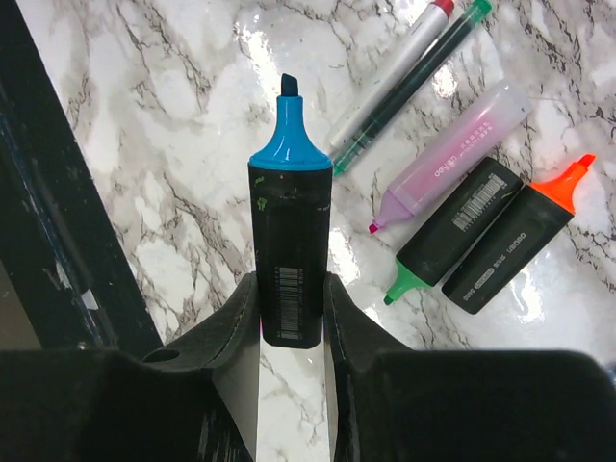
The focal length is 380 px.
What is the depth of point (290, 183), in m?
0.11
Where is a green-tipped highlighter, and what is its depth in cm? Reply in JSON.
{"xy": [460, 220], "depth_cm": 20.0}
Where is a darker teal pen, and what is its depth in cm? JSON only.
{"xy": [454, 36], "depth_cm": 19.0}
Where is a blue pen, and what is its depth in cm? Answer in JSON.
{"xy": [290, 172], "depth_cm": 11.2}
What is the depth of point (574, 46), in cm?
18.3
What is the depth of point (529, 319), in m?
0.21
